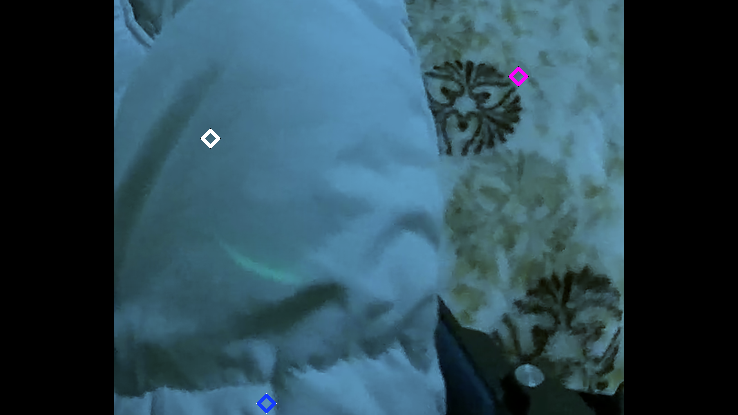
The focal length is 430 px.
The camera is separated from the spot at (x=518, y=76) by 16.0 centimeters.
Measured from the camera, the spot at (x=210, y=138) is 8.9 centimeters away.
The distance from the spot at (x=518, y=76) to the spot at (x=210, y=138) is 12.6 centimeters.
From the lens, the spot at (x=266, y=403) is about 7.4 centimeters away.
